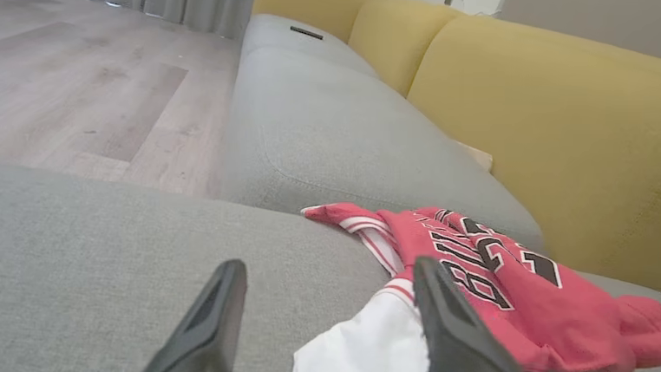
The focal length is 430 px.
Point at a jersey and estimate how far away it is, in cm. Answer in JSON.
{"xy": [571, 331], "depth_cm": 30.0}
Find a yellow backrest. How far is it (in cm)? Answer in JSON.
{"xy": [648, 152], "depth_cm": 68.0}
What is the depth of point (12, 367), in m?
0.199
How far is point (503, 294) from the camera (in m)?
0.352
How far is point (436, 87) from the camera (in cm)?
143.7
